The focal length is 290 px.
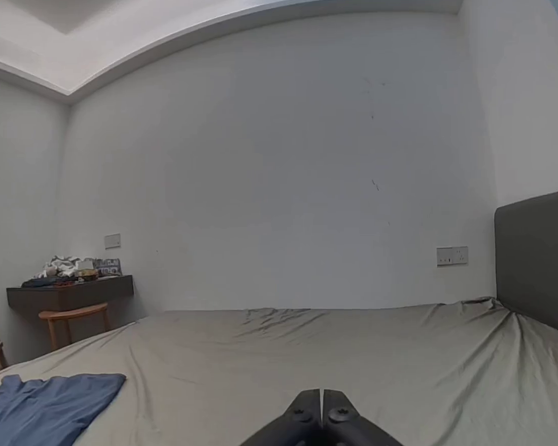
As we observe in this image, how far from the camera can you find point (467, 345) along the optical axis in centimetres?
71.1

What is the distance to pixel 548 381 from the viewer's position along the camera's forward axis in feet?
1.247

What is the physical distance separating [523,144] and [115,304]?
265.5 centimetres

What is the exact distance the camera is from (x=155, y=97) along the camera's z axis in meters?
1.918

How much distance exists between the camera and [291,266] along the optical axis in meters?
1.537

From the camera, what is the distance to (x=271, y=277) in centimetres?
156.5

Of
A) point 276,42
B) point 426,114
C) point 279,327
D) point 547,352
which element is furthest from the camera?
point 276,42

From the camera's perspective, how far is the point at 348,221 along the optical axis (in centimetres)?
147.2

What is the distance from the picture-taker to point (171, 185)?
1799mm

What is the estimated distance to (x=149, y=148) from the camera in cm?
188.2

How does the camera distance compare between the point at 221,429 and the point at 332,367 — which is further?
the point at 332,367

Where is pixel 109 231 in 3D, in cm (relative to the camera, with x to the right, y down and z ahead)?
(-126.2, 1.9, 194.0)

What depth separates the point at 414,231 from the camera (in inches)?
54.05

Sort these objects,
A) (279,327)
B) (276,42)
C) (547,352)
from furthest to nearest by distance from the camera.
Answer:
(276,42)
(279,327)
(547,352)

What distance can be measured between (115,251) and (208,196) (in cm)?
86.5

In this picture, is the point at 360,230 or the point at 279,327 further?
the point at 360,230

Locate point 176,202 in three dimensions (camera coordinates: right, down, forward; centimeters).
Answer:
(-65.2, -14.2, 177.7)

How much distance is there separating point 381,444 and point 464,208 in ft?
5.154

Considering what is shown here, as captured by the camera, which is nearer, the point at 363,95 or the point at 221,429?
the point at 221,429

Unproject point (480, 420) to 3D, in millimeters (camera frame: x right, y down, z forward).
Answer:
(365, 361, 351)

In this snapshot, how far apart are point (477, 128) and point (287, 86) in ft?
3.689

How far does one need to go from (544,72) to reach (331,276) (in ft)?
4.582

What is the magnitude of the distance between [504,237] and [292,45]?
1672 mm
